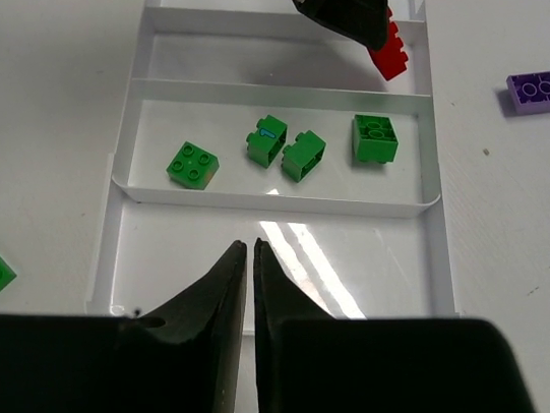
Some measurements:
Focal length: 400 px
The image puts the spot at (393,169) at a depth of 357 millimetres.
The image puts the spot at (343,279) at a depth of 330 millimetres.
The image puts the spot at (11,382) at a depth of 30 millimetres.
